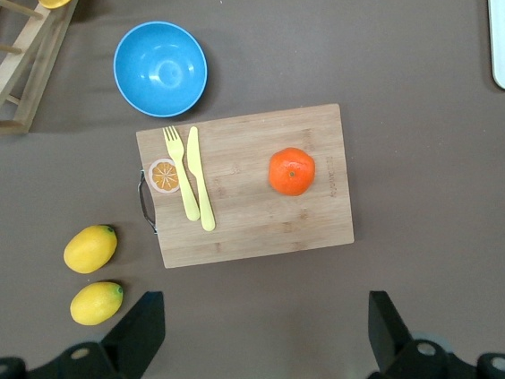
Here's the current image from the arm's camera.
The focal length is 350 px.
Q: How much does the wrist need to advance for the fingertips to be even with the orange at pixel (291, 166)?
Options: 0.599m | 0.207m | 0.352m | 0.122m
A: 0.352m
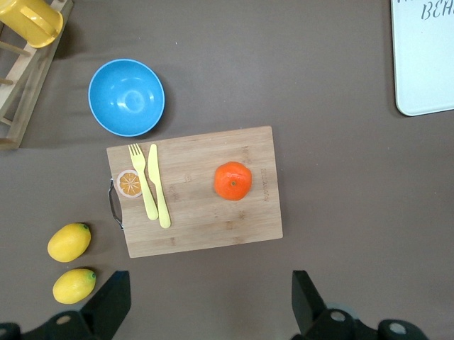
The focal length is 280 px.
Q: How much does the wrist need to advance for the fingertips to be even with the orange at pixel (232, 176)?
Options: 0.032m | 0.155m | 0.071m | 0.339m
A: 0.339m
